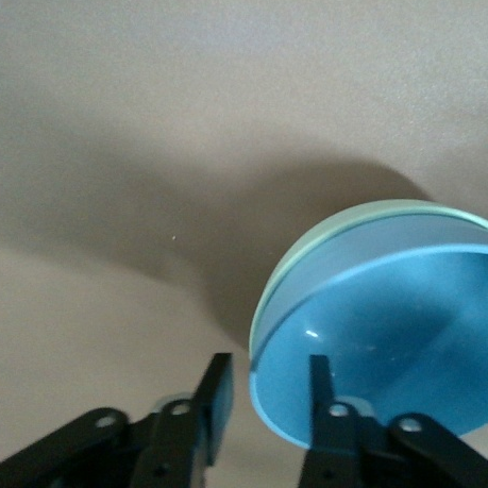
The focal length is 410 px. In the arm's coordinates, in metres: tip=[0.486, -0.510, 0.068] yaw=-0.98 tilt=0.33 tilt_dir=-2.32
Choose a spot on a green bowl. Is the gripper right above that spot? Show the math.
Green bowl: pixel (320, 231)
Spot straight below the gripper: (269, 388)
Gap right in the picture ≈ 0.026 m
Gap up in the picture ≈ 0.055 m
Picture right, in the arm's axes = (cos(yaw), sin(yaw)) = (cos(-0.98), sin(-0.98)) = (0.557, -0.830)
Picture up, in the arm's axes = (-sin(yaw), cos(yaw)) = (0.830, 0.557)
Move = gap right × picture right + gap up × picture up = 0.026 × (0.557, -0.830) + 0.055 × (0.830, 0.557) = (0.060, 0.009) m
Target = tip + move = (0.486, -0.510) + (0.060, 0.009) = (0.546, -0.501) m
Distance to move = √(0.060² + 0.009²) = 0.061 m
Lined up (within 0.02 m)? 0.061 ≥ 0.02, so no
